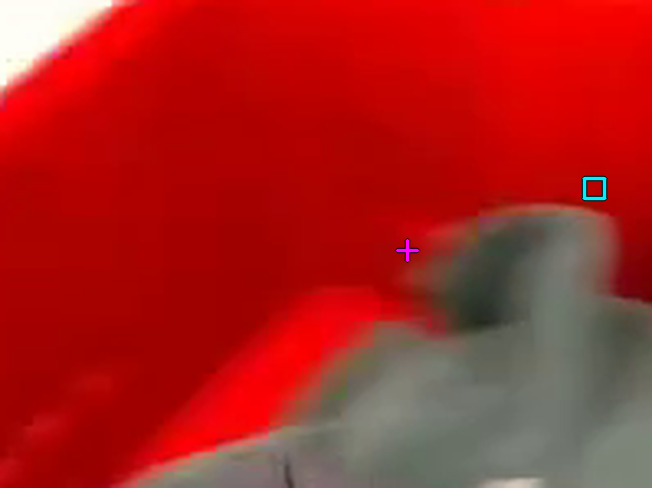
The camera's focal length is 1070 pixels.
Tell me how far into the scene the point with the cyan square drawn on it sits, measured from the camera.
Around 0.388 metres
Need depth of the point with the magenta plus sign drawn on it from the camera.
Around 0.466 metres
